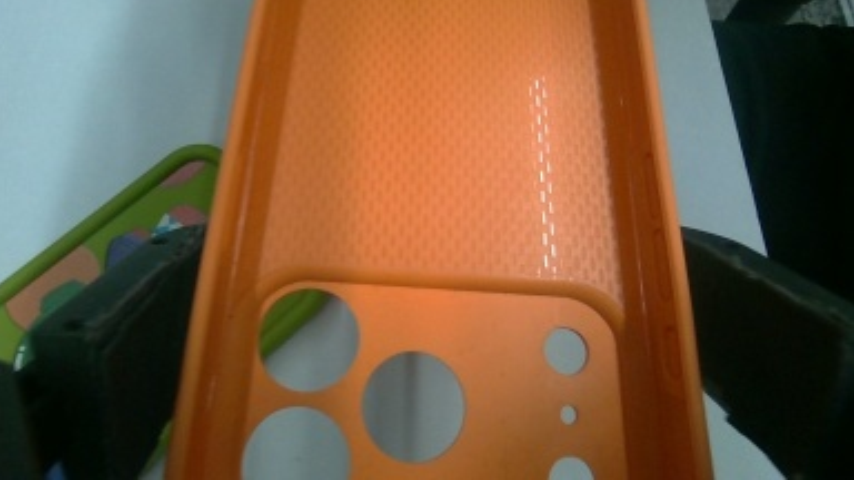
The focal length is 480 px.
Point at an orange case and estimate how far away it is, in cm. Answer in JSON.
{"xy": [445, 190], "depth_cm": 9.6}
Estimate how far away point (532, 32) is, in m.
0.109
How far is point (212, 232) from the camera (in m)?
0.073
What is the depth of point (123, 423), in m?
0.061
